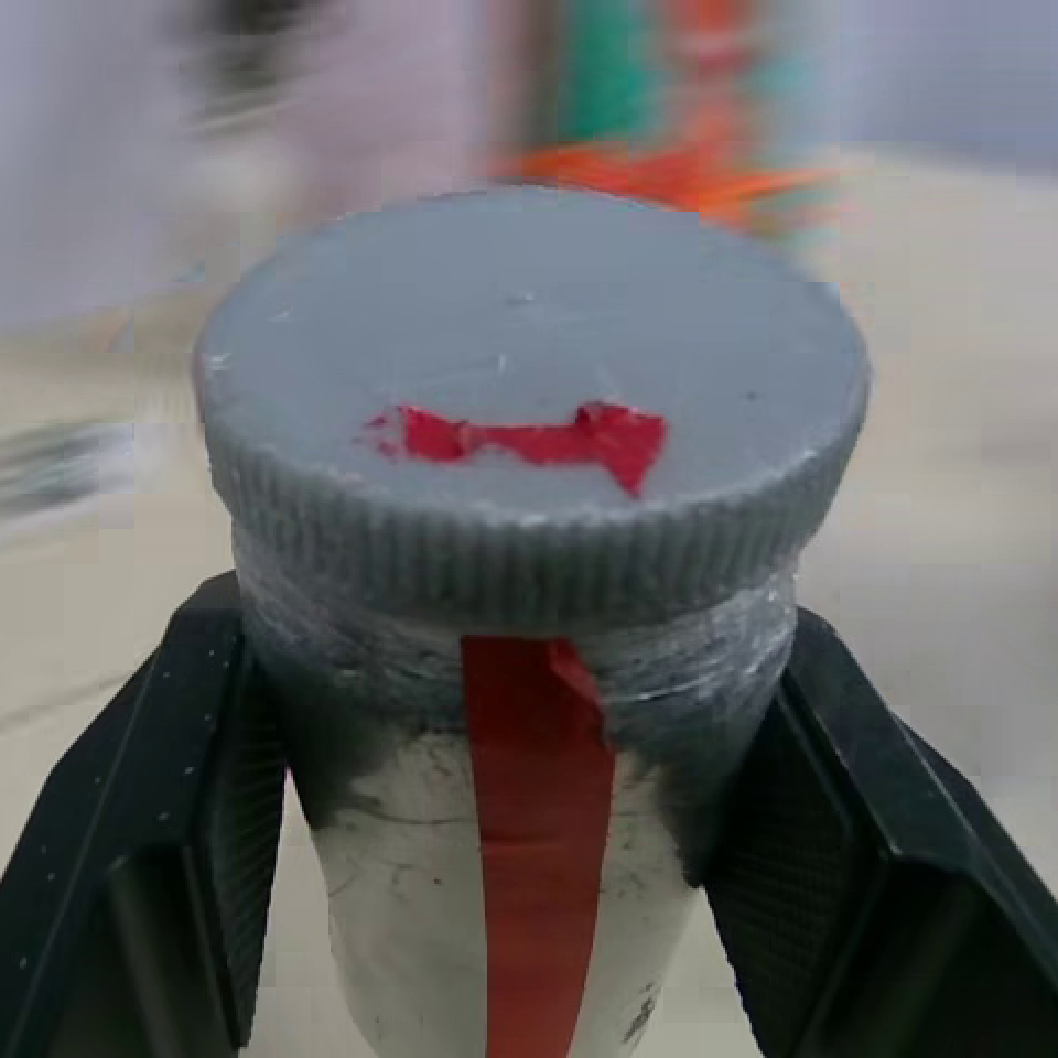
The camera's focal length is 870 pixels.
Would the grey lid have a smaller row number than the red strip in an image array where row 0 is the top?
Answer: Yes.
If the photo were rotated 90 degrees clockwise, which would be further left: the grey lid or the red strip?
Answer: The red strip.
